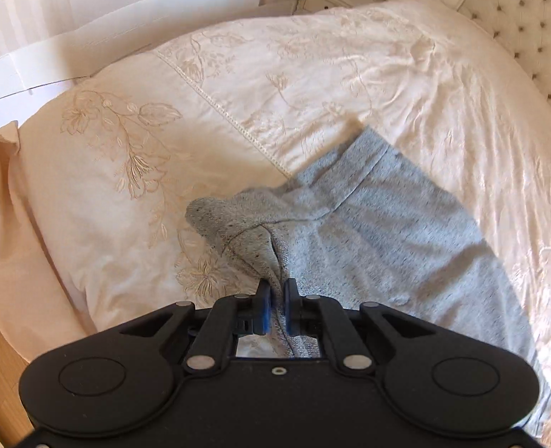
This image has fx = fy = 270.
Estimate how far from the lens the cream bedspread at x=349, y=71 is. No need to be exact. Around 399 millimetres.
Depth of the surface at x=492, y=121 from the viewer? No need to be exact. Around 537 millimetres.
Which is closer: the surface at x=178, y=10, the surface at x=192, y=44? The surface at x=192, y=44.
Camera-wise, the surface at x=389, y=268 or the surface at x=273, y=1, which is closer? The surface at x=389, y=268.
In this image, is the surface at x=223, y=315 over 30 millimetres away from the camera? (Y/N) Y.
